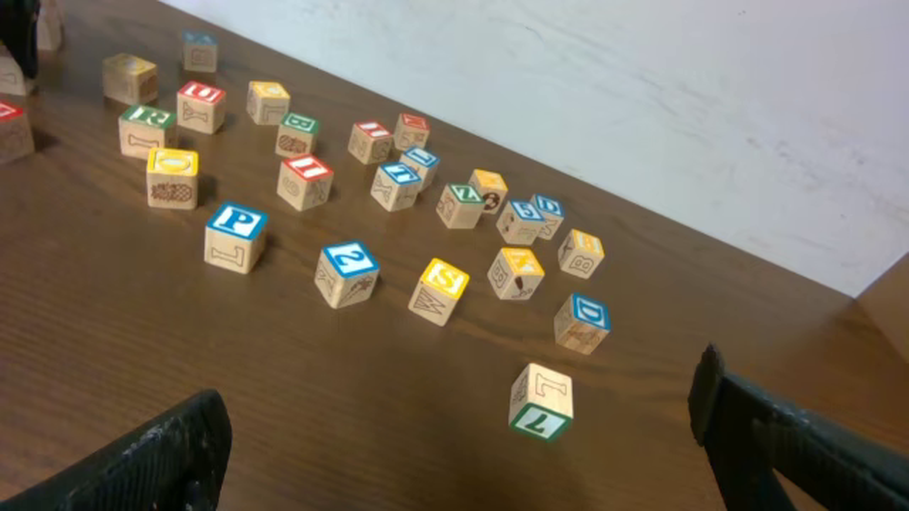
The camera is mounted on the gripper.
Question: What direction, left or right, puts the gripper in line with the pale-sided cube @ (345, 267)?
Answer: Compared with the jaws, the pale-sided cube @ (345, 267) is off to the left.

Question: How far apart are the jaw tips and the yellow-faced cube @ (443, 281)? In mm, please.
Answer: The gap between the jaw tips and the yellow-faced cube @ (443, 281) is about 225 millimeters.

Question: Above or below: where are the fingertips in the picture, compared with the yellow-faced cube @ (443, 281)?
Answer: In the picture, the fingertips are below the yellow-faced cube @ (443, 281).

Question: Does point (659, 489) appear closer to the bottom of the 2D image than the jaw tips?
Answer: Yes.

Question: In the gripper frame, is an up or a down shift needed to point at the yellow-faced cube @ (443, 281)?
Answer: To aim directly at the yellow-faced cube @ (443, 281), the end effector must shift, in its own frame, down.

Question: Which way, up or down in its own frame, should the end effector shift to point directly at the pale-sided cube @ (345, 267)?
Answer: In the gripper's own frame, the vertical direction toward the pale-sided cube @ (345, 267) is down.

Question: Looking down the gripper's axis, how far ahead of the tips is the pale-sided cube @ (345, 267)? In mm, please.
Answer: The axial distance from the jaws to the pale-sided cube @ (345, 267) is 193 millimeters.

